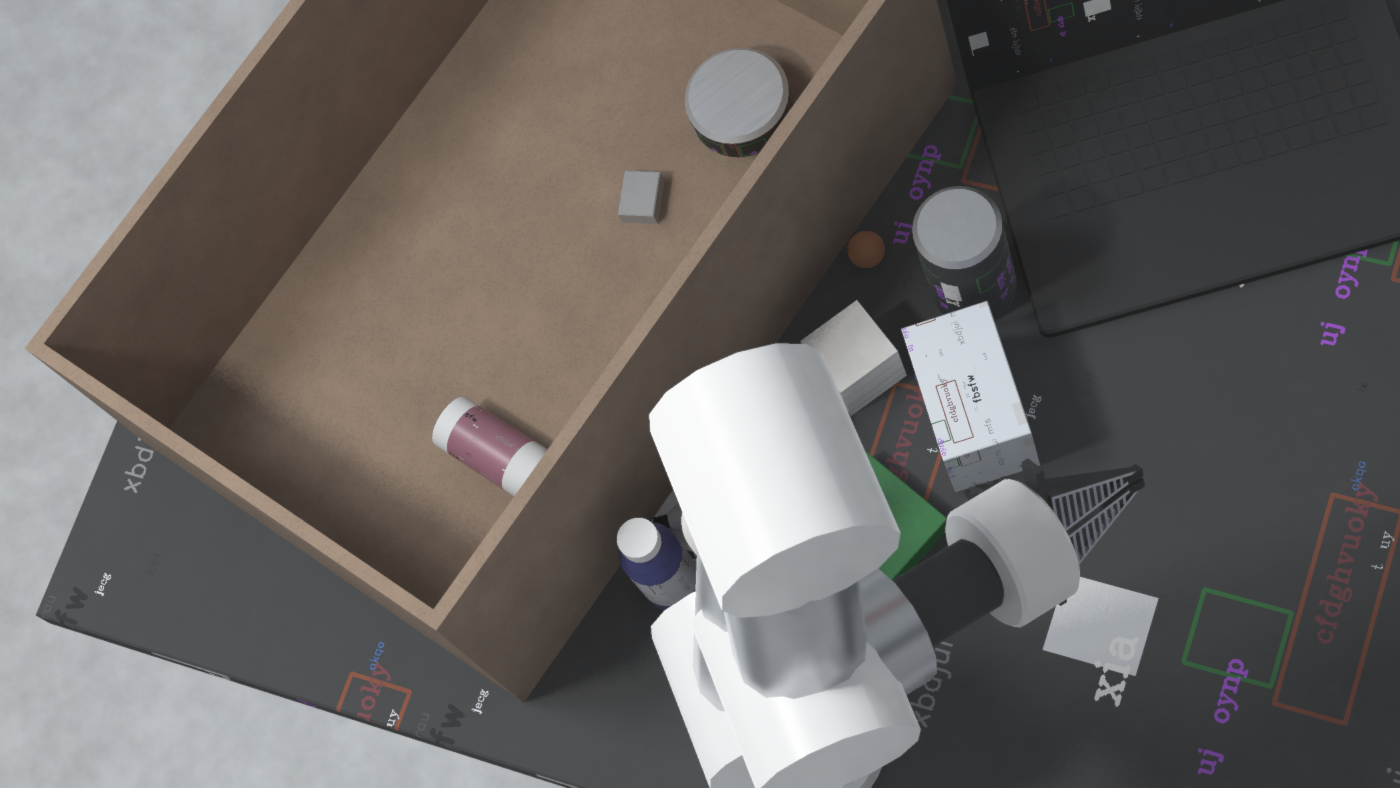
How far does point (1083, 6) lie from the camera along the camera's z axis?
1.941 meters

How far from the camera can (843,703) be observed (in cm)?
148.7

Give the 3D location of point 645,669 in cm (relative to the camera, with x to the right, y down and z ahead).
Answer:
(-4.1, 20.9, 191.5)

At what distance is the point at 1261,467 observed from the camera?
6.131ft

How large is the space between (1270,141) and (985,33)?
0.233 meters

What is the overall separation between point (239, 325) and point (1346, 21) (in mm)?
916

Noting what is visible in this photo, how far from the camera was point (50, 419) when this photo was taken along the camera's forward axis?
306.3 centimetres

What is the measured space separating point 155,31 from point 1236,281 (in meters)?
1.752

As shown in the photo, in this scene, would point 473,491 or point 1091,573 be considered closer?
point 1091,573

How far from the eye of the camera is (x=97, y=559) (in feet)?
6.700

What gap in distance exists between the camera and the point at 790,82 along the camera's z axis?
80.90 inches

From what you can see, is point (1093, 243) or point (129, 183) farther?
point (129, 183)

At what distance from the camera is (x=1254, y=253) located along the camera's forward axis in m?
1.913

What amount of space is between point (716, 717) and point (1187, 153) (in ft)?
2.008

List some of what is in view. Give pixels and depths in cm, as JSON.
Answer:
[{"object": "block", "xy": [857, 356], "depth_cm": 190.8}, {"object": "can", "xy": [737, 101], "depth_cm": 201.9}]

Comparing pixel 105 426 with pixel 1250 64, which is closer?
pixel 1250 64

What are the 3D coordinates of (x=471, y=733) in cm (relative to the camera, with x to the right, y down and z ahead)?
(-17.4, 25.8, 192.6)

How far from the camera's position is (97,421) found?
3049 mm
